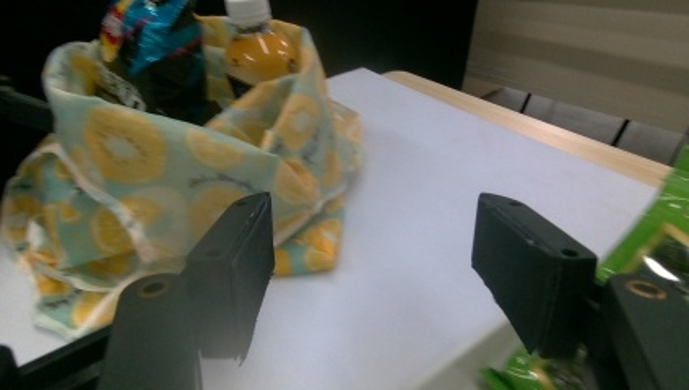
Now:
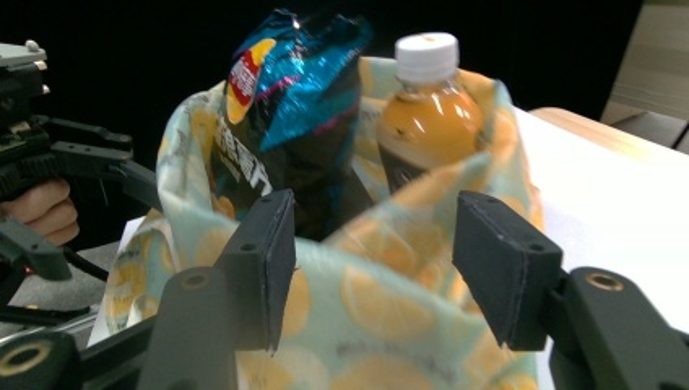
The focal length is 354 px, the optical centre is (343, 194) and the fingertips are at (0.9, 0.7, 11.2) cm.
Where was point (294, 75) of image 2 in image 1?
[149, 17]
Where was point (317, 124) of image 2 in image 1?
[170, 51]
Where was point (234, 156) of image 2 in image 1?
[113, 89]
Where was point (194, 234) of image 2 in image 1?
[79, 111]
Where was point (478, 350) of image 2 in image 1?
[278, 177]
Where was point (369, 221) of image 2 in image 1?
[218, 120]
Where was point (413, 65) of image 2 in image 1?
[238, 13]
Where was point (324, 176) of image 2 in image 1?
[182, 92]
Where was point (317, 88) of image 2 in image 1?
[166, 24]
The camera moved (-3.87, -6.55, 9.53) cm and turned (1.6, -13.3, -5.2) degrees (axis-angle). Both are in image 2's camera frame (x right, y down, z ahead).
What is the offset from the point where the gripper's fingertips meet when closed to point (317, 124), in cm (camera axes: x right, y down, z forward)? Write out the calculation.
In image 1: (170, 51)
Lens distortion: small
With the camera's turn undone = (170, 51) rotated by (-1.6, 13.3, 5.2) degrees = (276, 62)
Parallax in y = 62 - 124 = -62 px
Pixels from centre = 62 - 194 = -132 px
Depth = (focal length * move down - pixels from centre * move ahead) / parallax = (354 * (-6.55) - (-132) * 9.53) / (-62) = (-2318.7 - (-1257.96)) / (-62) = -1060.74 / (-62) = 17.1 cm
Right of the camera = (x - centre x) * depth / focal length = (317 - 343) * 17.1 / 354 = -1.3 cm
Down from the camera = (y - centre y) * depth / focal length = (124 - 194) * 17.1 / 354 = -3.4 cm
Offset = (right, down, depth) - fingertips = (-1.3, -3.4, 17.1) - (0.9, 0.7, 11.2) = (-2.2, -4.1, 5.9) cm
If I closed now, would that point be between the fingertips? no
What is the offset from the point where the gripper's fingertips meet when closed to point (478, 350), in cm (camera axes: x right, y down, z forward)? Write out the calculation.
In image 1: (278, 177)
Lens distortion: small
With the camera's turn undone = (278, 177) rotated by (-1.6, 13.3, 5.2) degrees = (362, 185)
Parallax in y = 185 - 350 = -165 px
Pixels from centre = 185 - 194 = -9 px
Depth = (focal length * move down - pixels from centre * move ahead) / parallax = (354 * (-6.55) - (-9) * 9.53) / (-165) = (-2318.7 - (-85.77)) / (-165) = -2232.93 / (-165) = 13.5 cm
Right of the camera = (x - centre x) * depth / focal length = (478 - 343) * 13.5 / 354 = 5.1 cm
Down from the camera = (y - centre y) * depth / focal length = (350 - 194) * 13.5 / 354 = 5.9 cm
Offset = (right, down, depth) - fingertips = (5.1, 5.9, 13.5) - (0.9, 0.7, 11.2) = (4.2, 5.2, 2.3) cm
If I closed now, would that point be between the fingertips? no
